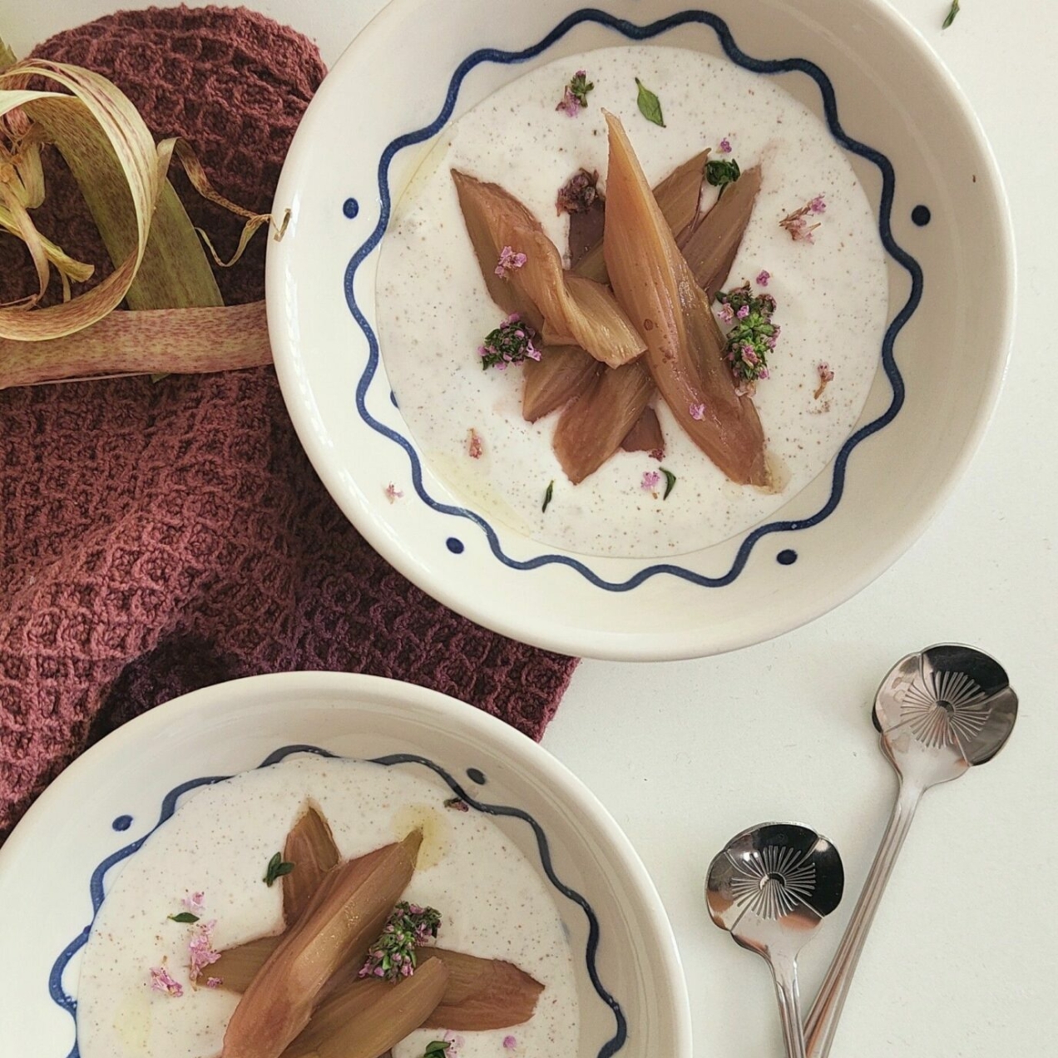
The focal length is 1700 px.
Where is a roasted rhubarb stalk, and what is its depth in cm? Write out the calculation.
Position in the image: (674, 321)
Edges: (607, 115), (744, 482)
Apparent span = √((744 − 607)² + (482 − 115)²) = 392 px
True span ≈ 10.0 cm
Distance = focal length × true span / apparent span = 1700 × 10.0 / 392 = 43.4 cm
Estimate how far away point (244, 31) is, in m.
0.43
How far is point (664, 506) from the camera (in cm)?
44.2
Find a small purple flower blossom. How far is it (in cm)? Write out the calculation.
Position in the image: (748, 335)
Edges: (747, 283), (749, 393)
Apparent span = √((749 − 747)² + (393 − 283)²) = 110 px
True span ≈ 2.8 cm
Distance = focal length × true span / apparent span = 1700 × 2.8 / 110 = 43.3 cm
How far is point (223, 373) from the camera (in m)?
0.43
